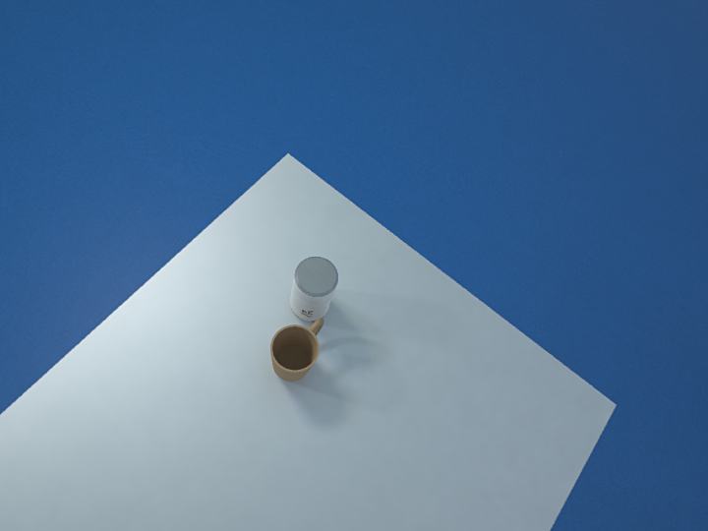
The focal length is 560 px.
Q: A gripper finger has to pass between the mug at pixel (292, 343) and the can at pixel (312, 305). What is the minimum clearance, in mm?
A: ~13 mm
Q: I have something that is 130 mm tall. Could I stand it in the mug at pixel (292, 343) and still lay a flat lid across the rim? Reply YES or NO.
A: NO
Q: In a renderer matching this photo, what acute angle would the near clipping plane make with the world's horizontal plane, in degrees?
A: ~26 deg
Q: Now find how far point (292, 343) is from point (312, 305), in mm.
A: ~82 mm
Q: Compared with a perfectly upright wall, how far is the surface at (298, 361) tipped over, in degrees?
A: ~90 deg
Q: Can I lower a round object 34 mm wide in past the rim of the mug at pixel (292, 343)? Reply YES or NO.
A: YES
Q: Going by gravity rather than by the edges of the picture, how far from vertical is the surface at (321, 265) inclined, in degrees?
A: ~90 deg
